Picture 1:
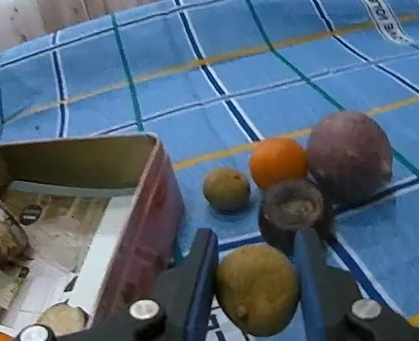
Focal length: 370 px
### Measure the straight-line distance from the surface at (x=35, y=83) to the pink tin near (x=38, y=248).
0.232 metres

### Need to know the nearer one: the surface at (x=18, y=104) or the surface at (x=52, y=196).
the surface at (x=52, y=196)

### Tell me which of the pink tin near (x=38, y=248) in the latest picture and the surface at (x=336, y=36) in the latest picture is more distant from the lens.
the surface at (x=336, y=36) in the latest picture

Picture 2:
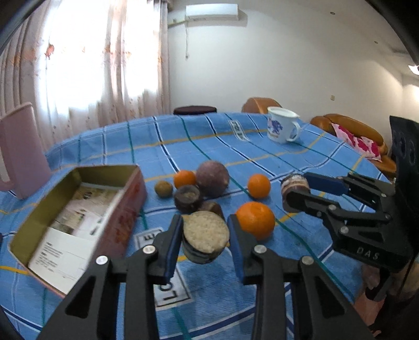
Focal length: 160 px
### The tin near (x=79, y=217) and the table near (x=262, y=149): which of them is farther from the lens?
the table

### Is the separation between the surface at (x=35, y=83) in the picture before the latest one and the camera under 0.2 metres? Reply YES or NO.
NO

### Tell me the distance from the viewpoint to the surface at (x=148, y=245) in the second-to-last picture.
0.170 metres

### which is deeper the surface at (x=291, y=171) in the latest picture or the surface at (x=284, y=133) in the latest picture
the surface at (x=284, y=133) in the latest picture

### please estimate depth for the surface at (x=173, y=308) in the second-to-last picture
0.083 metres

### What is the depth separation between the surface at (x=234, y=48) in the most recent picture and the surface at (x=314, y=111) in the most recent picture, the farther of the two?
0.354 metres

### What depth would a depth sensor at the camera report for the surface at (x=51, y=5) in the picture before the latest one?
1.215 metres

